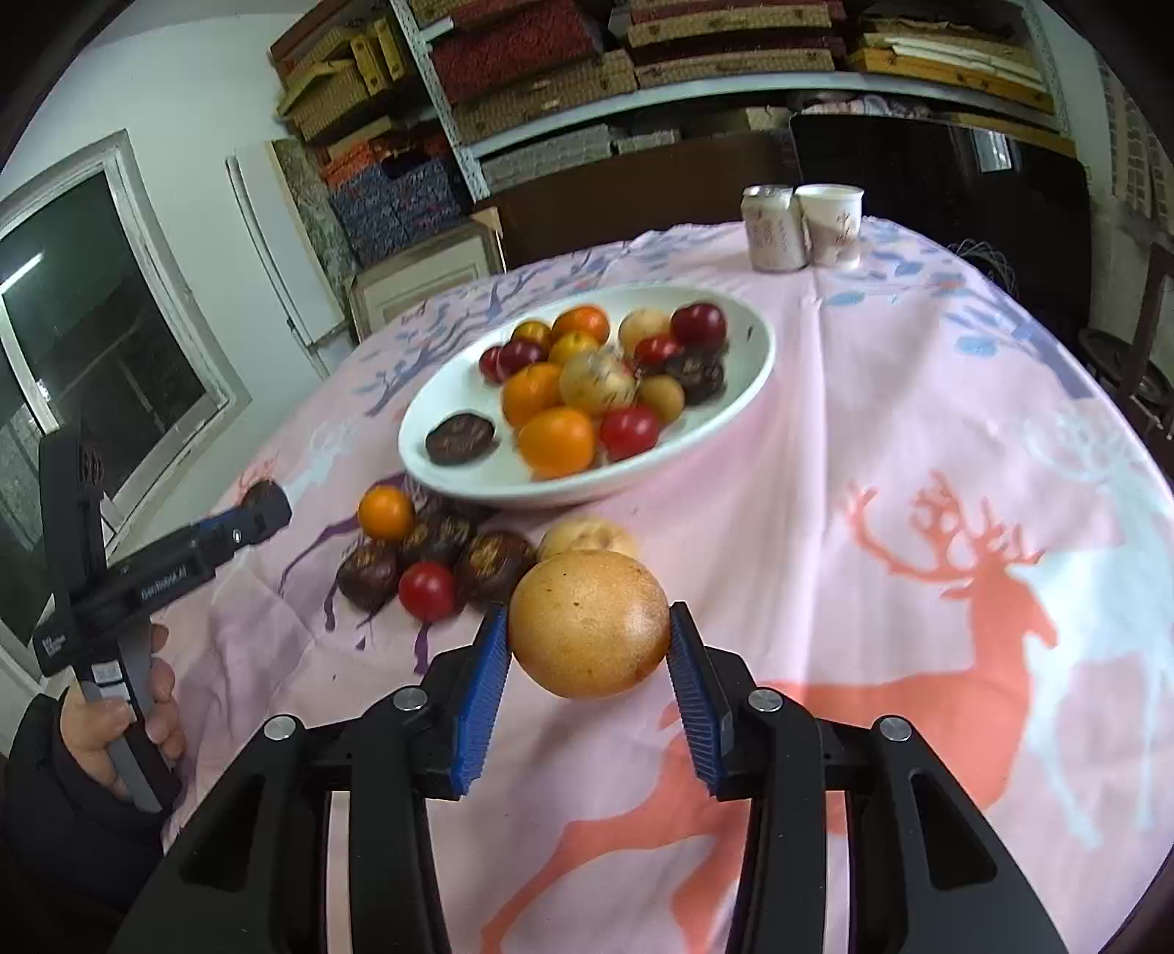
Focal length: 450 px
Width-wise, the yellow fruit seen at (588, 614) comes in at 1.6in.
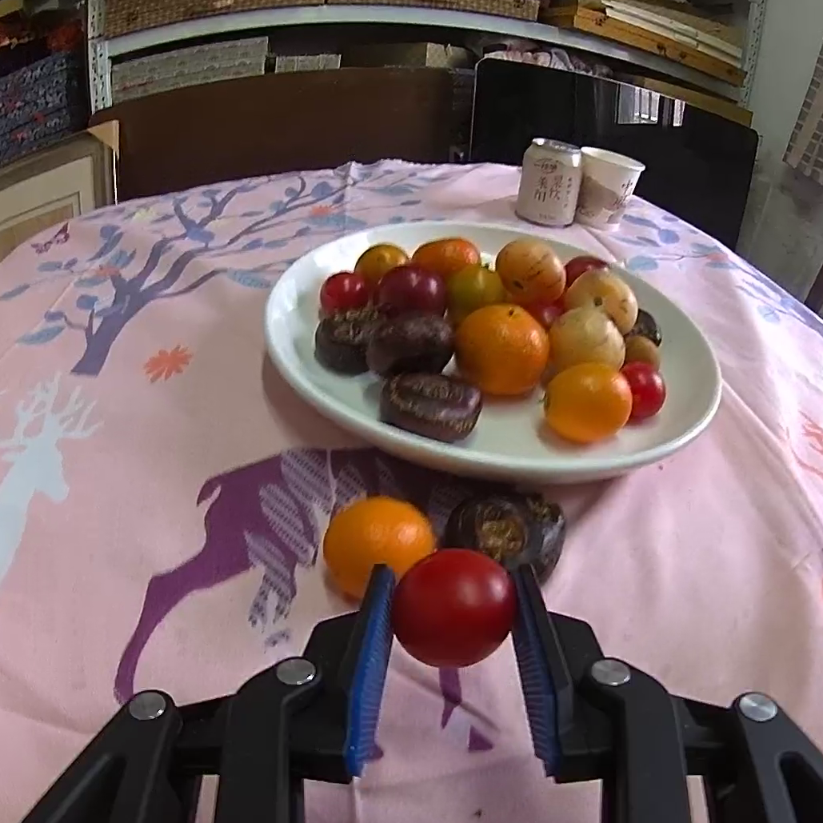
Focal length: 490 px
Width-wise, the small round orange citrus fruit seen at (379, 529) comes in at 1.0in.
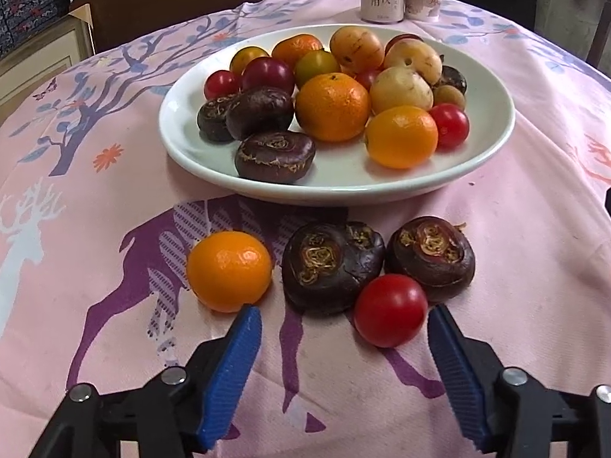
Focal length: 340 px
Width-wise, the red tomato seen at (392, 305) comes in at 1.2in.
